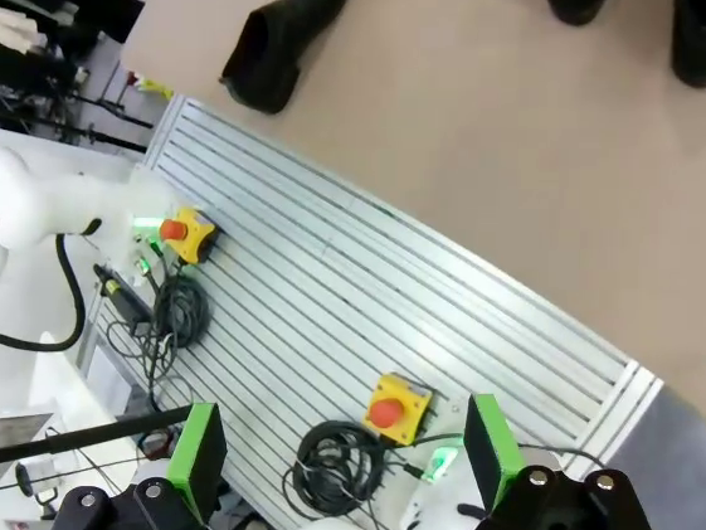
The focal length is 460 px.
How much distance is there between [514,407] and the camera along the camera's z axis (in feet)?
1.919

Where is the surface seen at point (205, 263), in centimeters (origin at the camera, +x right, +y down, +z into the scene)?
(-28.2, -0.3, 84.7)

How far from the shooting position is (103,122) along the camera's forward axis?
7.659 feet

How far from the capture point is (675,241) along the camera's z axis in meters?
0.392

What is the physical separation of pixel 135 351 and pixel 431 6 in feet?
2.899

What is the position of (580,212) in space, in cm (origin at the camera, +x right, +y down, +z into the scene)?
(24.0, -5.7, 43.9)

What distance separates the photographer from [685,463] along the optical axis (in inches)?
40.72

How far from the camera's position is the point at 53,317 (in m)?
1.945

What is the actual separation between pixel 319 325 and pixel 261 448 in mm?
265

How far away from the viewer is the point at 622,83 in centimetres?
41.7

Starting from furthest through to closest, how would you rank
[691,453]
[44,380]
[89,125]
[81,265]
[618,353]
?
[89,125] → [81,265] → [691,453] → [44,380] → [618,353]

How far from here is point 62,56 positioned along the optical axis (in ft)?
8.625

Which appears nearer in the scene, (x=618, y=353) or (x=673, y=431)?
(x=618, y=353)

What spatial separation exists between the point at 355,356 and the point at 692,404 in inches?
19.07

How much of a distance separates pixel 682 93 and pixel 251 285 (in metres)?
0.718

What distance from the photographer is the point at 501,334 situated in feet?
1.974

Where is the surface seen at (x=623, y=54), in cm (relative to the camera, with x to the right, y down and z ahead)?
(30.6, -23.8, 41.4)

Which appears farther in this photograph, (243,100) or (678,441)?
(678,441)

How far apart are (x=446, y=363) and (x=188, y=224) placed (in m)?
0.507

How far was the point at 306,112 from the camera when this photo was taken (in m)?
0.594

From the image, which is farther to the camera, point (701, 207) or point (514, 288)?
point (514, 288)

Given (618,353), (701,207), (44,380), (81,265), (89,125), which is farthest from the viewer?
(89,125)

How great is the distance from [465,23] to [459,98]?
0.105m
